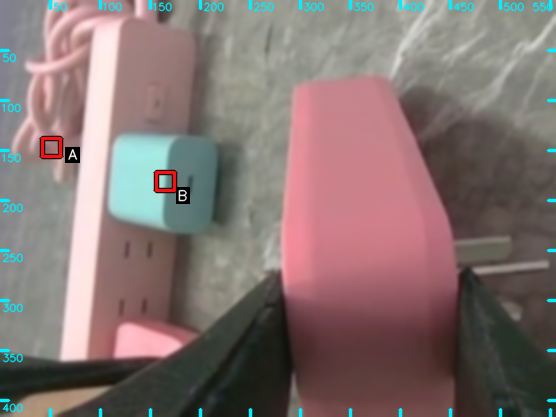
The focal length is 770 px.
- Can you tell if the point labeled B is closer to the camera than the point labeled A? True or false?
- True
